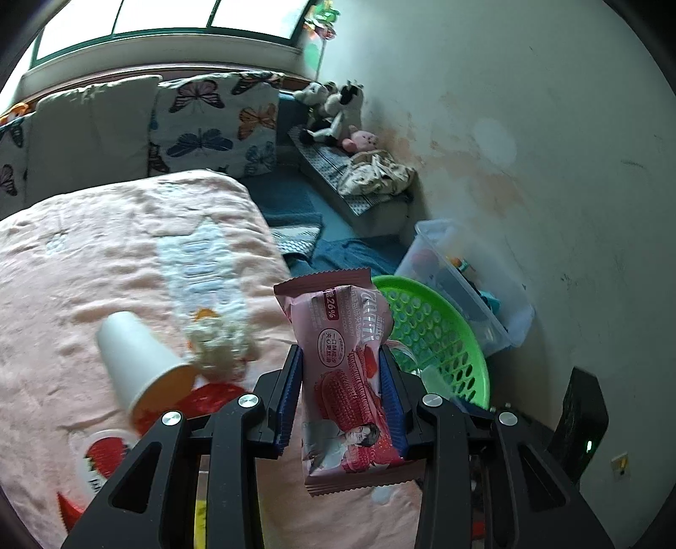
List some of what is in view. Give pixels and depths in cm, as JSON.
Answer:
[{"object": "crumpled tissue", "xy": [220, 346], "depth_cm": 17.3}, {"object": "tipped paper cup", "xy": [135, 359], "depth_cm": 14.2}, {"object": "basket", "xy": [440, 334], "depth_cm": 43.0}, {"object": "pink snack wrapper", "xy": [347, 372], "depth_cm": 12.1}]

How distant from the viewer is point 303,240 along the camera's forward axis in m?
0.83

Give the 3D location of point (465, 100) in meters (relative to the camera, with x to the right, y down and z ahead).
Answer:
(0.482, -0.702, 0.701)

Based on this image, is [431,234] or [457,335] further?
[431,234]

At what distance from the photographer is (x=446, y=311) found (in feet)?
1.36

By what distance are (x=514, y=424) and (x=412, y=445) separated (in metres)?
0.04

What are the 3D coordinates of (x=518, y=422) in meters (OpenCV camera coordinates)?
(0.061, 0.045, 0.063)

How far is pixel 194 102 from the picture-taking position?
2.245ft

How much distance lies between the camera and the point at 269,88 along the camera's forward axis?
83.8 centimetres

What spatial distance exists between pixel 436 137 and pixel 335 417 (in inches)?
42.05

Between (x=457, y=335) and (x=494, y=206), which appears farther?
(x=494, y=206)

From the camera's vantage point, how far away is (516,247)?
0.73m

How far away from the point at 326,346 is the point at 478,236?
2.974 feet

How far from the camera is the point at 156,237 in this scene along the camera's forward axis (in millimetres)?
285

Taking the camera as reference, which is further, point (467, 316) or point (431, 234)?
point (431, 234)

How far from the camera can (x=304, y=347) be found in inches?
5.03

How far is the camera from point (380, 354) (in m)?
0.12

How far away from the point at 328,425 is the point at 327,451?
13 mm
